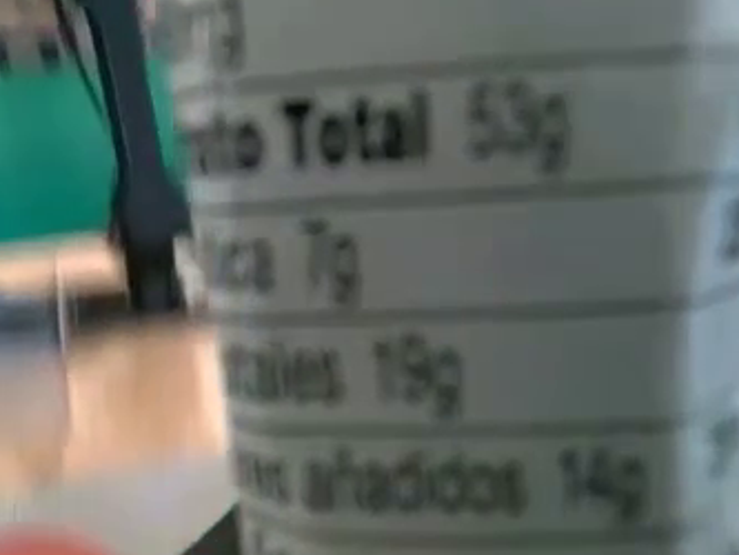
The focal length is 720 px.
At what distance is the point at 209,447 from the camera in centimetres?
68.7

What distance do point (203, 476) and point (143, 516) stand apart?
6.7 centimetres

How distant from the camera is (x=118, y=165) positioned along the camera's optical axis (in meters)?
0.712

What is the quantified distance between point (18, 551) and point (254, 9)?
630mm

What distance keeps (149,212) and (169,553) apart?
1.128 feet

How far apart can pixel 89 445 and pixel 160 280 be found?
0.206m

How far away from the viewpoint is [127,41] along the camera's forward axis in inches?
26.21

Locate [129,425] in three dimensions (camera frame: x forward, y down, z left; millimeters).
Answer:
(700, 149, 242)

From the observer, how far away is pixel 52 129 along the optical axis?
1912 millimetres

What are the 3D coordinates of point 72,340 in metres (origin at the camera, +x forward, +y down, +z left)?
(0.801, 0.073, 0.346)

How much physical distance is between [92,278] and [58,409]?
22.7 centimetres

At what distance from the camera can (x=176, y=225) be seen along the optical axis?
0.757 m

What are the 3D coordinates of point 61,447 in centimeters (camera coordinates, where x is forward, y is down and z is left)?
(66.4, 16.5, 30.0)

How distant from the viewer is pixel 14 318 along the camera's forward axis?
761 millimetres

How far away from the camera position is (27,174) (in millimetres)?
1961

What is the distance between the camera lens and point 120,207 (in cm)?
73.1

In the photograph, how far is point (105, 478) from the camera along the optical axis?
640 millimetres
